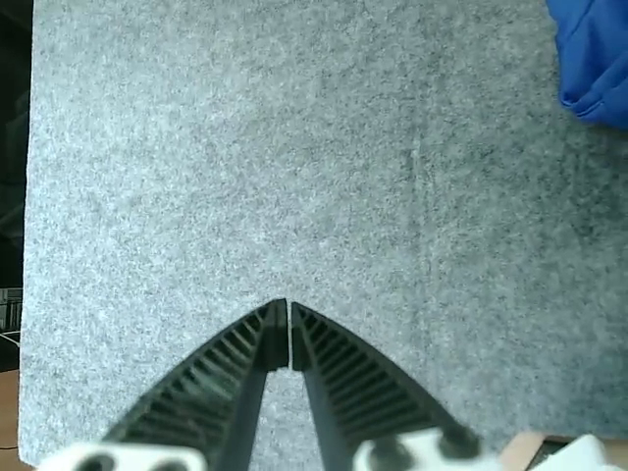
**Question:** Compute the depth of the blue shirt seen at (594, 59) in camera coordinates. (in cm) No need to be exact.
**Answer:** 22 centimeters

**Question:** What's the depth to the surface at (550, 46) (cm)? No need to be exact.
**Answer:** 24 centimeters

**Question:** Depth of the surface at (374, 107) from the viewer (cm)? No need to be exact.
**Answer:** 28 centimeters

